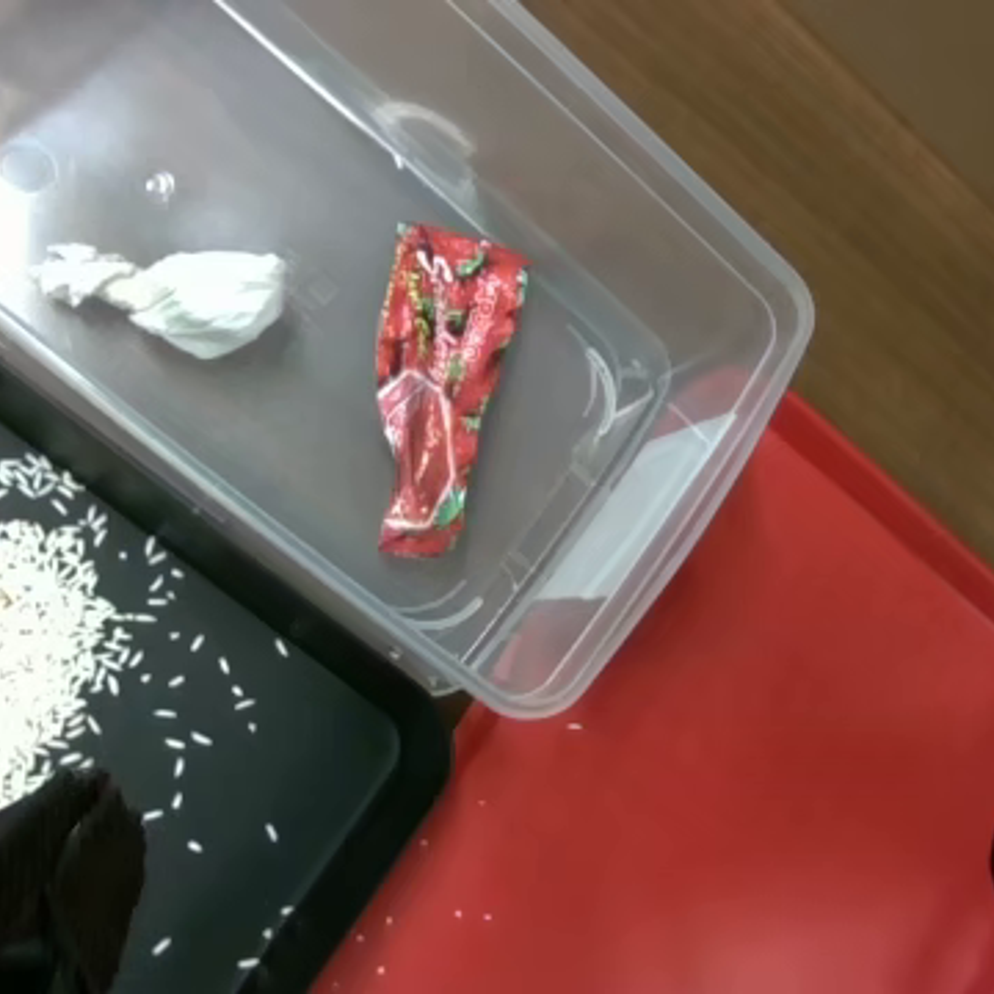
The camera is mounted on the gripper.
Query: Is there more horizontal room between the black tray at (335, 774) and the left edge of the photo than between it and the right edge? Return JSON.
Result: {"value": "no"}
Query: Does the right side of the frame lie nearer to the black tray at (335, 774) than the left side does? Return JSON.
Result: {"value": "no"}
